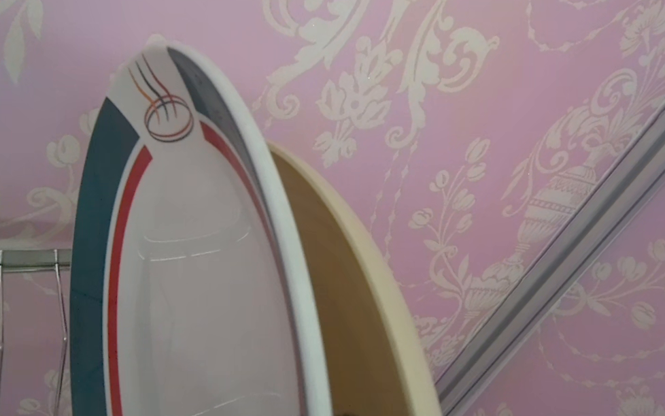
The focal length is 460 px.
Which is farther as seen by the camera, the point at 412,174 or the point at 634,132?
the point at 634,132

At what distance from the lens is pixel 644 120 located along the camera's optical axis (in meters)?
0.45

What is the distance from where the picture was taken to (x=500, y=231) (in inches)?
18.81

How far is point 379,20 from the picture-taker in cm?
29.0

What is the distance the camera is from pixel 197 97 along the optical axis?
0.13 meters

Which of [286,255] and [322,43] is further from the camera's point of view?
[322,43]

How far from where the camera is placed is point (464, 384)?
0.61 meters

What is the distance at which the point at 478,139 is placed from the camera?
0.39 meters

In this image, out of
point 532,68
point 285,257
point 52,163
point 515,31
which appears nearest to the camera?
point 285,257

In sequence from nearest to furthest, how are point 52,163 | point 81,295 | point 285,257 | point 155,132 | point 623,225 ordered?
1. point 285,257
2. point 155,132
3. point 81,295
4. point 52,163
5. point 623,225

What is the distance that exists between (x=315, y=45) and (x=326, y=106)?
43 mm

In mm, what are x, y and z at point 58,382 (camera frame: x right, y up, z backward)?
(-227, -134, -382)

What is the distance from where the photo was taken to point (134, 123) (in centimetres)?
17.0

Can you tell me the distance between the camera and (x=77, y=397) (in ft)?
0.72

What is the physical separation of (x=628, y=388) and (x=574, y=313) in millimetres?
81

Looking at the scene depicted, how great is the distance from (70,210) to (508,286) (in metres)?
0.46

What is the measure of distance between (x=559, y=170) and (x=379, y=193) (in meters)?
0.19

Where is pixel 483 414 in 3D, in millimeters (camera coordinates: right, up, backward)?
(194, -247, -612)

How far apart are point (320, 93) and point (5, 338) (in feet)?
0.94

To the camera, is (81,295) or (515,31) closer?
(81,295)

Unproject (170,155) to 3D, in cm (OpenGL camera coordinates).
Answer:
(-5.8, 1.8, -16.1)

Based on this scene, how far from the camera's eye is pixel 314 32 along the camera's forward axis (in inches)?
11.02
